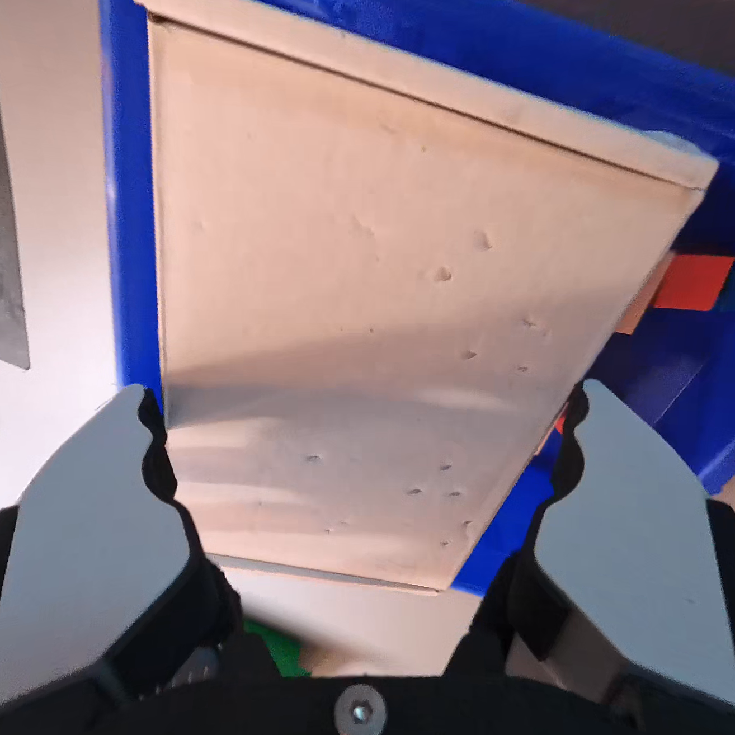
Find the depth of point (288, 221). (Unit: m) approximately 0.094 m
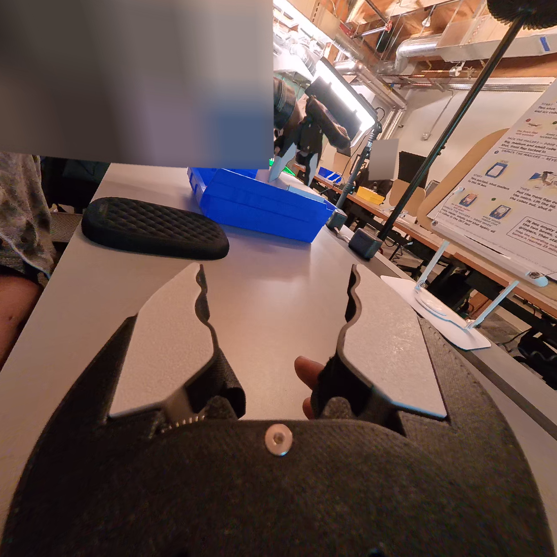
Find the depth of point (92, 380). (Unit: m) approximately 0.065 m
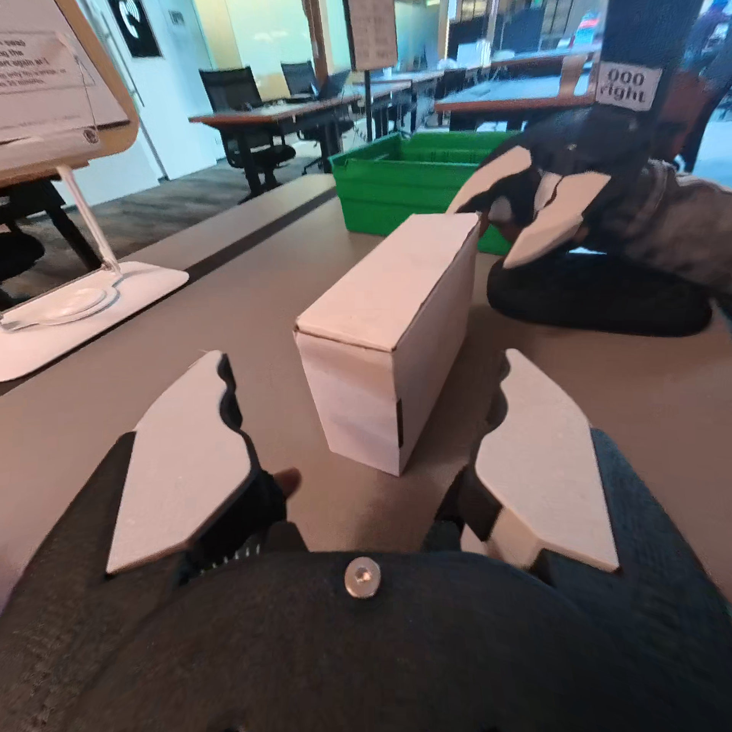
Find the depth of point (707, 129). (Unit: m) approximately 3.428 m
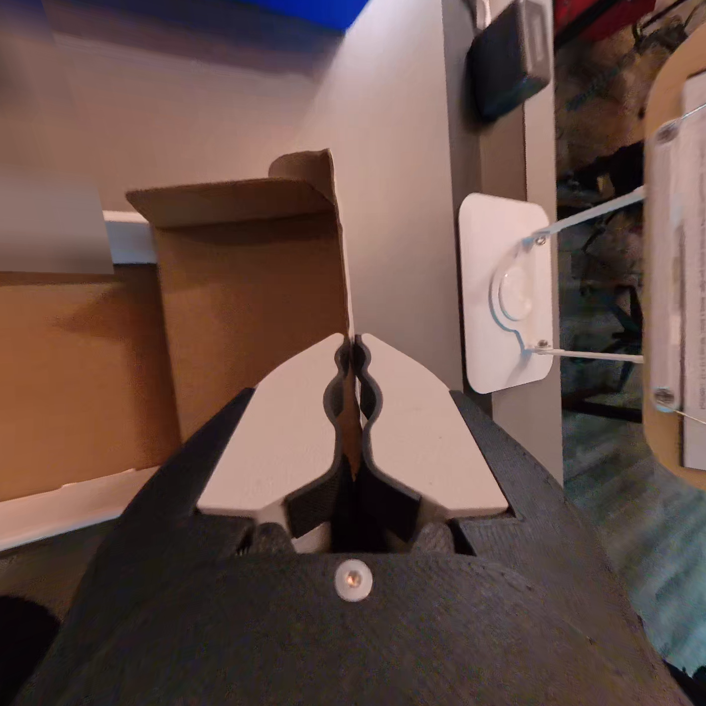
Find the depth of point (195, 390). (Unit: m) approximately 0.179 m
